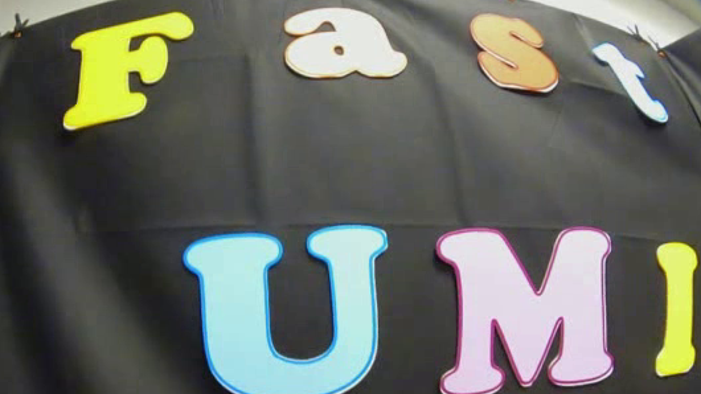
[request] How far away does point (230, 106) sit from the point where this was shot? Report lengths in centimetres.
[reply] 77.3
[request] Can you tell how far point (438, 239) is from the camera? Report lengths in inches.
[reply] 27.6
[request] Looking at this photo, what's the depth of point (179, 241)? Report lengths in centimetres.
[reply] 66.7
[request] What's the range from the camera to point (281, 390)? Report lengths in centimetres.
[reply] 57.7
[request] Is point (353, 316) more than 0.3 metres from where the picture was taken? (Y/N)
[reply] Y.
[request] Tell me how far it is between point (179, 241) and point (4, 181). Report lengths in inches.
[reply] 17.0
